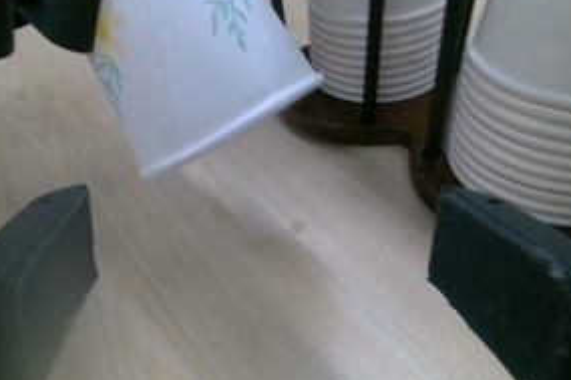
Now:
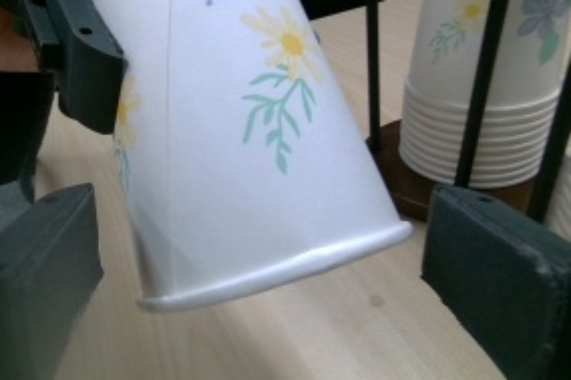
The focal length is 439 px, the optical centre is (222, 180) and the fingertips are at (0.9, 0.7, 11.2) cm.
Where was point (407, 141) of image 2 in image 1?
[316, 64]
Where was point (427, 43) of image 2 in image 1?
out of view
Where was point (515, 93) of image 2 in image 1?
[409, 1]
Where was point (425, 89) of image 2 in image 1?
[327, 6]
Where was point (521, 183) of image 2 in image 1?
[423, 95]
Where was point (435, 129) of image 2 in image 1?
[340, 47]
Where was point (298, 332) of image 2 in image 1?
[224, 268]
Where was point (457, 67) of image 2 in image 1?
out of view
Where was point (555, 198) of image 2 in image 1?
[452, 101]
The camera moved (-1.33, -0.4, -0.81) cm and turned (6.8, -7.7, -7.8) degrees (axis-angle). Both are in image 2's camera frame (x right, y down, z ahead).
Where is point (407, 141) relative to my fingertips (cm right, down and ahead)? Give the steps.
In image 1: (316, 64)
Lens distortion: small
Corrected for the turn = (316, 64) rotated by (-6.8, 7.7, 7.8) degrees = (389, 133)
Shift in x = 389 - 407 = -18 px
Pixels from centre = 389 - 222 = 167 px
Depth = (focal length · move right - pixels from centre · move ahead) / shift = (439 · (-1.33) - 167 · (-0.81)) / (-18) = (-583.87 - (-135.27)) / (-18) = -448.6 / (-18) = 24.9 cm
Right of the camera = (x - centre x) · depth / focal length = (407 - 222) · 24.9 / 439 = 10.5 cm
Down from the camera = (y - centre y) · depth / focal length = (141 - 180) · 24.9 / 439 = -2.2 cm
Offset = (right, down, depth) - fingertips = (10.5, -2.2, 24.9) - (0.9, 0.7, 11.2) = (9.6, -2.9, 13.7) cm
Would the fingertips close on that exact spot? no
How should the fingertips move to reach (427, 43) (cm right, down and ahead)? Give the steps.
In image 1: out of view, so can't triangulate
Estimated depth ≈ 20.9 cm
Right of the camera = (x - centre x) · depth / focal length = (427 - 222) · 20.9 / 439 = 9.8 cm
Down from the camera = (y - centre y) · depth / focal length = (43 - 180) · 20.9 / 439 = -6.5 cm
Offset = (right, down, depth) - fingertips = (9.8, -6.5, 20.9) - (0.9, 0.7, 11.2) = (8.9, -7.2, 9.7) cm
Would the fingertips close on that exact spot? no
